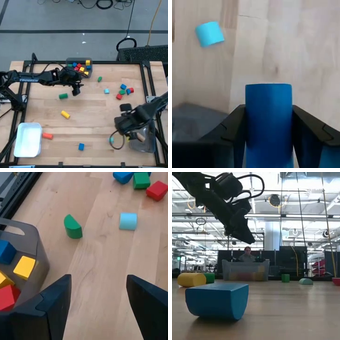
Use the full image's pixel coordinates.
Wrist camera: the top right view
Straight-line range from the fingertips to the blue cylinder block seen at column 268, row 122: 0.025 m.
